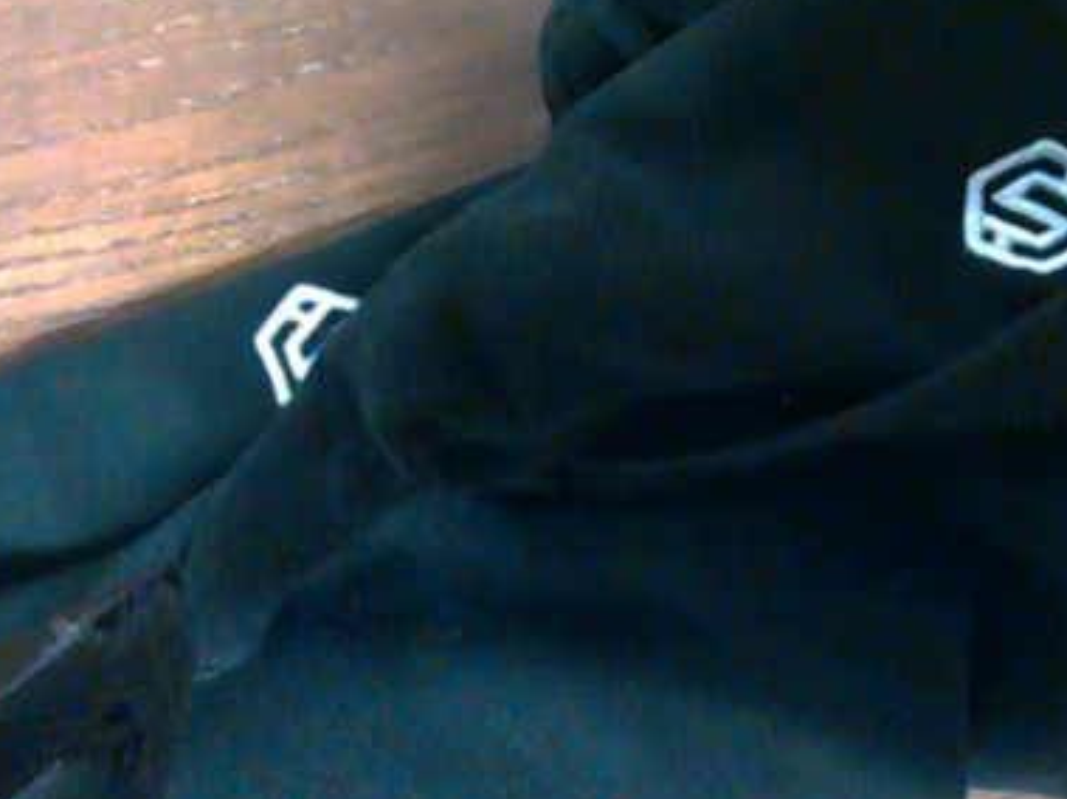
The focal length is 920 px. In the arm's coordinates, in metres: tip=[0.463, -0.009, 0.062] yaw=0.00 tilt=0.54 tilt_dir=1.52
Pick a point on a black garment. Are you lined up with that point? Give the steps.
Black garment: pixel (702, 482)
Spot straight below the gripper: (623, 548)
Offset right in the image ≈ 0.013 m
Offset up in the image ≈ 0.012 m
Image right, in the arm's axes = (cos(yaw), sin(yaw)) = (cos(0.00), sin(0.00)) = (1.000, 0.000)
Image up, in the arm's axes = (-sin(yaw), cos(yaw)) = (0.000, 1.000)
Move = offset right × image right + offset up × image up = 0.013 × (1.000, 0.000) + 0.012 × (0.000, 1.000) = (0.013, 0.012) m
New position = tip + move = (0.463, -0.009) + (0.013, 0.012) = (0.476, 0.003) m
Length of the move = √(0.013² + 0.012²) = 0.018 m
Lined up (within 0.02 m)? 0.018 < 0.02, so yes
